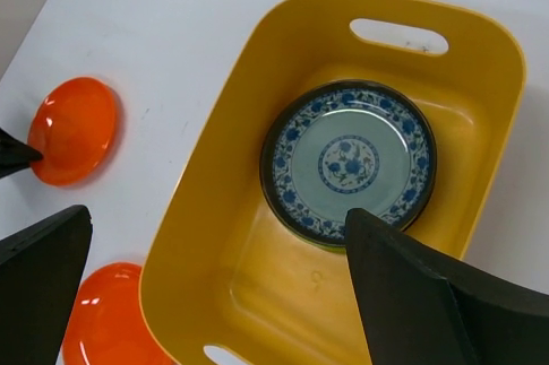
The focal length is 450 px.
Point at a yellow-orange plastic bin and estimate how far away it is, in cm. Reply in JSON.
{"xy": [231, 281], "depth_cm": 43.9}
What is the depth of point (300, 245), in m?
0.421
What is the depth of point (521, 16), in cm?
39.6
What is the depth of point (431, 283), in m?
0.084
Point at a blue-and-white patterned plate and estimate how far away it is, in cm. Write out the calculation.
Location: (350, 146)
Opposite edges: (262, 187), (432, 136)
Span in the image = √((432 - 262)² + (187 - 136)²) = 177 px
Real span ≈ 15.1 cm
Distance from the camera = focal length × real span / span in the image = 450 × 15.1 / 177 = 38.4 cm
